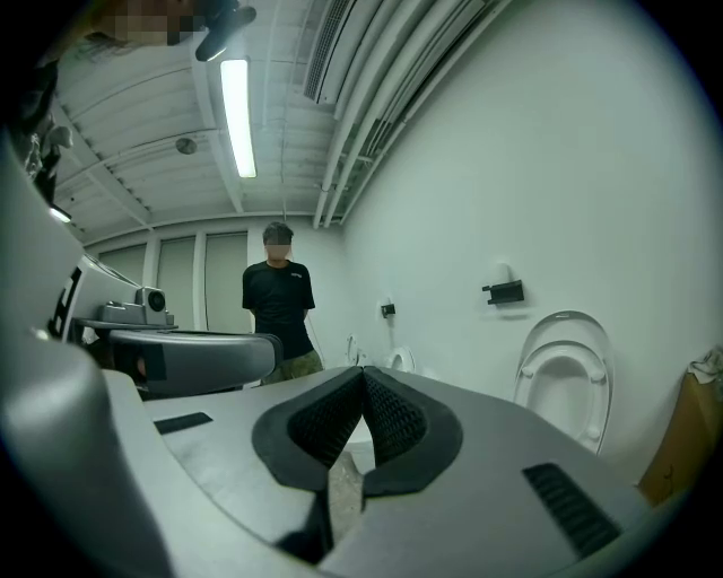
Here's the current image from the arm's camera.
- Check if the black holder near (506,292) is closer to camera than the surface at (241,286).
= Yes
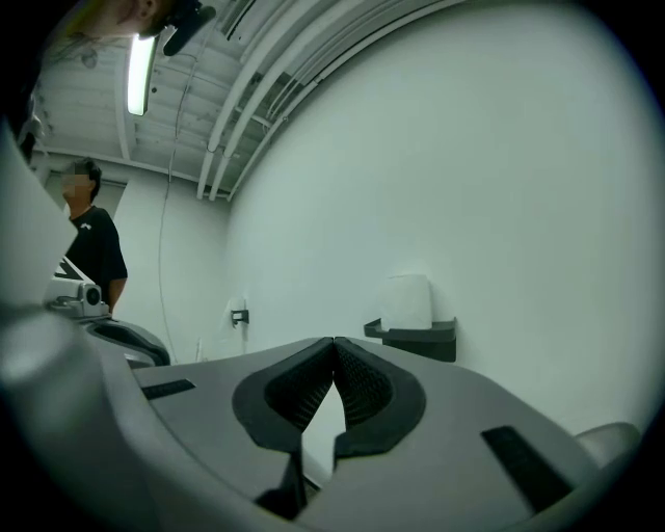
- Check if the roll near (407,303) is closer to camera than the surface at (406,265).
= Yes
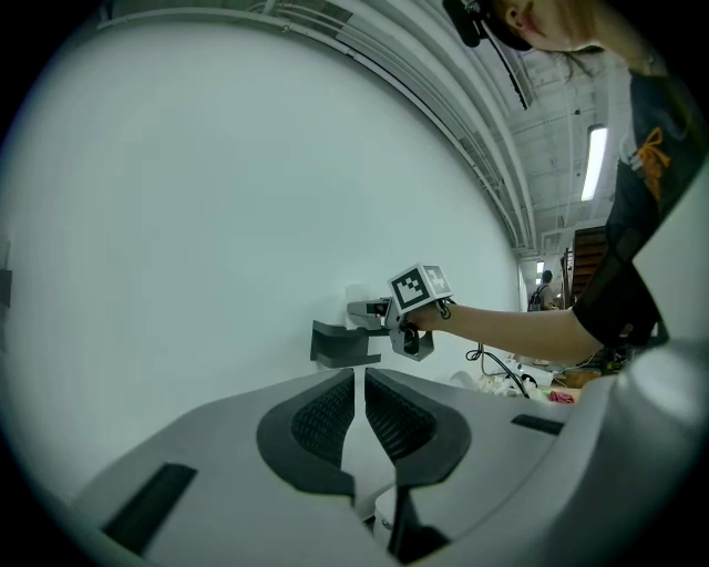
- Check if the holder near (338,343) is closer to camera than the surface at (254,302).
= No
